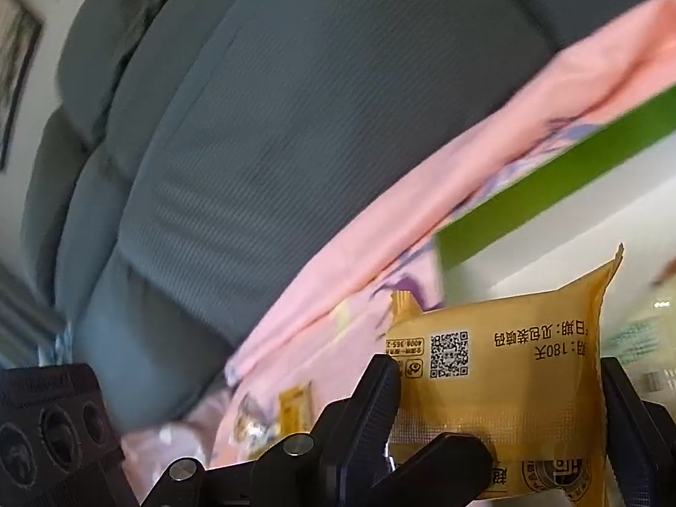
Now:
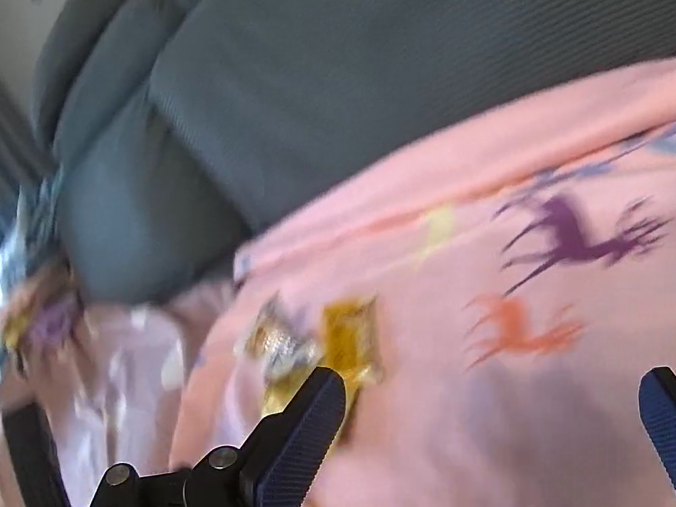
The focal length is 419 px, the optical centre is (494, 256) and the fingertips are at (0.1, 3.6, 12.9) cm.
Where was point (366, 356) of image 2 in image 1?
[305, 426]
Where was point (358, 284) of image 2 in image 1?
[300, 372]
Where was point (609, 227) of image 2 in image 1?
[435, 294]
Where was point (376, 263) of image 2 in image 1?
[310, 354]
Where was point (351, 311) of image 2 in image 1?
[295, 394]
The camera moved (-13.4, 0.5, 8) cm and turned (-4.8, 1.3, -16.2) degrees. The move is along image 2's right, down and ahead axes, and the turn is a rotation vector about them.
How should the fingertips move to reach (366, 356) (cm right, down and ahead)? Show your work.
Match in image 1: (305, 426)
Lens distortion: too large to triangulate
Depth ≈ 27.6 cm
Right of the camera ≈ -8.8 cm
Down from the camera ≈ 6.9 cm
Offset = (right, down, depth) - fingertips = (-8.8, 6.9, 27.6) - (0.1, 3.6, 12.9) = (-8.9, 3.3, 14.7) cm
Between the fingers? no
